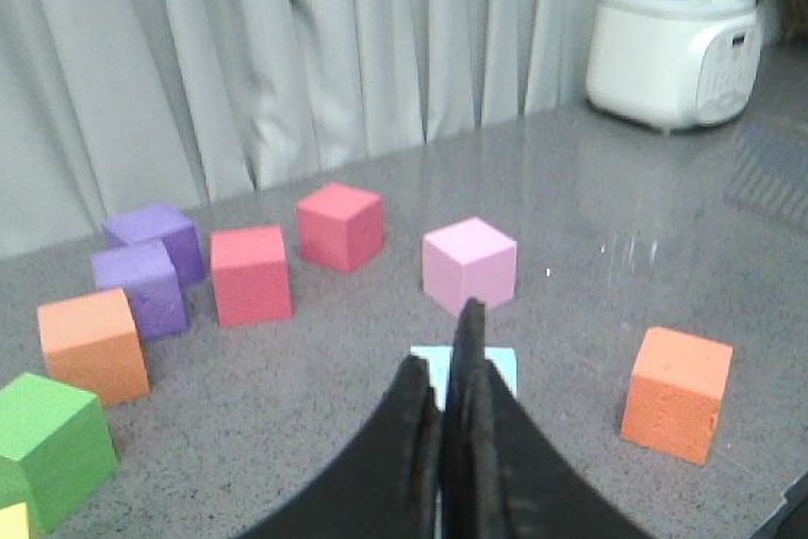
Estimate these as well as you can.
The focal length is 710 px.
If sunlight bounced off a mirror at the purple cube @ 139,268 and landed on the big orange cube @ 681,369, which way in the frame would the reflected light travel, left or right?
right
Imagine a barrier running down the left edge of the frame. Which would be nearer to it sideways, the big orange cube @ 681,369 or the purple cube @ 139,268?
the purple cube
